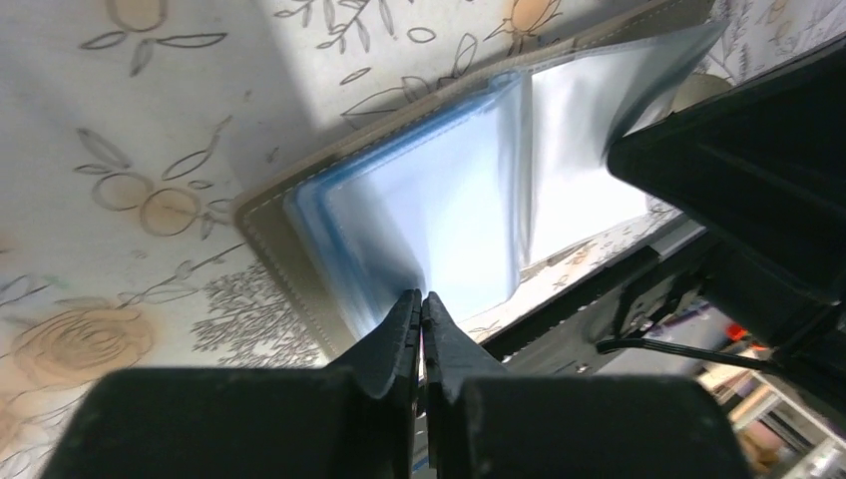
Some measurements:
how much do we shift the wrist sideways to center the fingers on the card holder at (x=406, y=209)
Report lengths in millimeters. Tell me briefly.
Just about 3 millimeters to the left.
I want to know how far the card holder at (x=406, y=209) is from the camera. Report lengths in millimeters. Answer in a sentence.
Its depth is about 119 millimeters.
